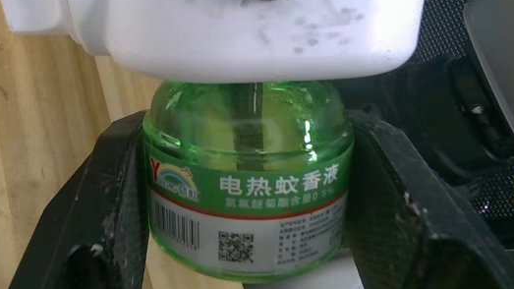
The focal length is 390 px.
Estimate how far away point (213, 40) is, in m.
0.06
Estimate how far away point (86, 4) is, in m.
0.06
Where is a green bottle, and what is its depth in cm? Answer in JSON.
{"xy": [249, 160], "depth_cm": 6.2}
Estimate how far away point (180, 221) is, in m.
0.07
